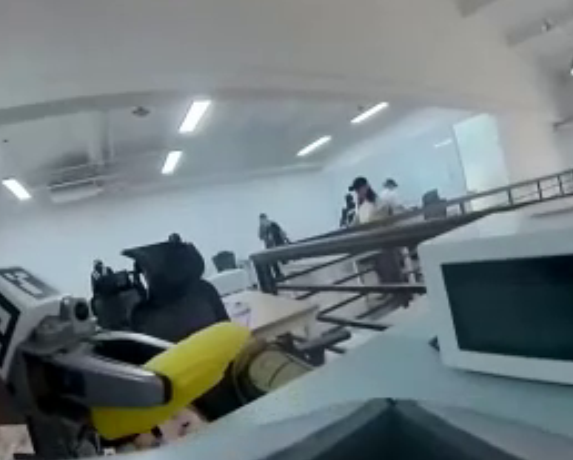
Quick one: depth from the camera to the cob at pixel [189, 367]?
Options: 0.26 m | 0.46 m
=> 0.26 m
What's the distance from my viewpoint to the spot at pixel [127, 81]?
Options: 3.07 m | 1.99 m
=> 1.99 m
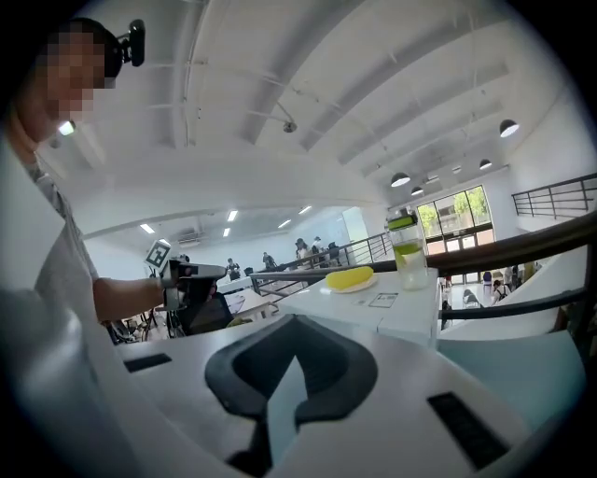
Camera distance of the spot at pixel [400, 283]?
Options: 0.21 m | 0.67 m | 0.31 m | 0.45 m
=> 0.31 m
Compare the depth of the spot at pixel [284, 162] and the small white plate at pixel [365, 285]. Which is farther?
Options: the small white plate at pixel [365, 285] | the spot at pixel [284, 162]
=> the spot at pixel [284, 162]
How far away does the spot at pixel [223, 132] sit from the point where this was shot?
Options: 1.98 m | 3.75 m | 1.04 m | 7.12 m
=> 1.98 m
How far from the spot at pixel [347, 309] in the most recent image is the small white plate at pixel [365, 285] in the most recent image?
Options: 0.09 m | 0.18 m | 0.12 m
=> 0.12 m
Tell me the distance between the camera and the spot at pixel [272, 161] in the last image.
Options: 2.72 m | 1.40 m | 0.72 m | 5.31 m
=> 2.72 m
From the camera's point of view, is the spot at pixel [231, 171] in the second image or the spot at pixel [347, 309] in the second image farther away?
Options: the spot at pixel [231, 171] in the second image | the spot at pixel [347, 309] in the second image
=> the spot at pixel [231, 171] in the second image
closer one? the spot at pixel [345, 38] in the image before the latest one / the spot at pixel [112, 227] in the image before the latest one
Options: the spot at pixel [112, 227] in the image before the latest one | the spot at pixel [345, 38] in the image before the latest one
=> the spot at pixel [345, 38] in the image before the latest one
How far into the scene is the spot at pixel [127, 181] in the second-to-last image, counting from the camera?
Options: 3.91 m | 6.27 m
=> 6.27 m
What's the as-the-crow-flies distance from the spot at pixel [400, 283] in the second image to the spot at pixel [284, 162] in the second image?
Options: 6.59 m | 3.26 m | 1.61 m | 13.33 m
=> 3.26 m
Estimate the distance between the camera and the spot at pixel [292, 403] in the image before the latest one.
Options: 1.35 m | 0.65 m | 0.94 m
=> 0.65 m
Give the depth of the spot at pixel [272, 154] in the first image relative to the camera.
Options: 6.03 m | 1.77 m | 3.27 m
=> 6.03 m
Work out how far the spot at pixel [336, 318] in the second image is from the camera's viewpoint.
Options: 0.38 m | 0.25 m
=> 0.25 m
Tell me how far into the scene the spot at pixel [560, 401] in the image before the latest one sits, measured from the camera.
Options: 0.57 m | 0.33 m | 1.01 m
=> 0.33 m
